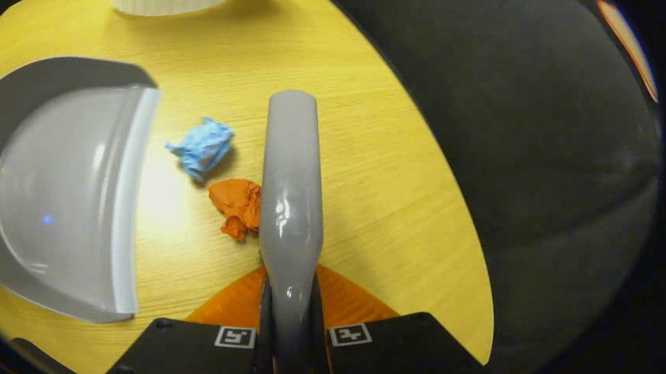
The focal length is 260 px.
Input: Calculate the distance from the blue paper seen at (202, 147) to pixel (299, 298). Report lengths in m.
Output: 0.117 m
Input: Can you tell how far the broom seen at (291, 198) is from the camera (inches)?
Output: 4.6 in
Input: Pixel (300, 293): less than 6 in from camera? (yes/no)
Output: yes
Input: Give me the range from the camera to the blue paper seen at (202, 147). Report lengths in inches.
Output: 5.6 in
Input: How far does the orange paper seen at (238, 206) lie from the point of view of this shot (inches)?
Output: 5.7 in
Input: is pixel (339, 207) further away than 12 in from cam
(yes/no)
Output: no
